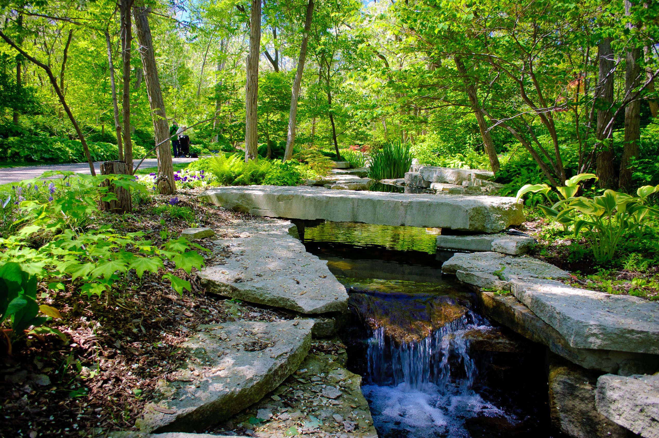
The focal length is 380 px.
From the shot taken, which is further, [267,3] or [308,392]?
[267,3]

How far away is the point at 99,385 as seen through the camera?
188cm

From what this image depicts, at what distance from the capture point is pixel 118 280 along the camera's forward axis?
261 cm

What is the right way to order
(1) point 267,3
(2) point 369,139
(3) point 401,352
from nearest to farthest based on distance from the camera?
(3) point 401,352
(1) point 267,3
(2) point 369,139

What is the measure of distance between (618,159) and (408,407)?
6.11 meters

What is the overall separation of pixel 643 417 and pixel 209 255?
3485 millimetres

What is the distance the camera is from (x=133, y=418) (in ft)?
5.82

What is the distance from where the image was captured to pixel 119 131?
4375mm

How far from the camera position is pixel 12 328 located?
66.6 inches

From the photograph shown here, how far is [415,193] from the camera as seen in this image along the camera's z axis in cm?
645

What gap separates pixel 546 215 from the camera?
18.0 ft

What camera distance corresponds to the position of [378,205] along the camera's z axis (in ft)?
17.1

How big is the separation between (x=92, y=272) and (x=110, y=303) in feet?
2.07

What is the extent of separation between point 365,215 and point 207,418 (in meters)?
3.71

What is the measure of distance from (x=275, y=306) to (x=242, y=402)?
1.07 meters

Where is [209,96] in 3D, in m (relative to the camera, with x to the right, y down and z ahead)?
(-4.10, -4.19, 12.84)

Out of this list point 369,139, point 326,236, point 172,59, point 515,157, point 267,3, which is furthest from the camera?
point 172,59

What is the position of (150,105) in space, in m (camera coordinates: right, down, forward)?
(-2.83, -1.79, 5.95)

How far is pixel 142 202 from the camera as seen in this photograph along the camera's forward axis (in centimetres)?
507

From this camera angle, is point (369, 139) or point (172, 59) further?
point (172, 59)

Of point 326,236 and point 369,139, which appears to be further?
point 369,139

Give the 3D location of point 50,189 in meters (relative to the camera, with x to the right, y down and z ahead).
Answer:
(-2.60, -0.28, 3.50)

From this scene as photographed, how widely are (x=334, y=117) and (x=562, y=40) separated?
1016 cm
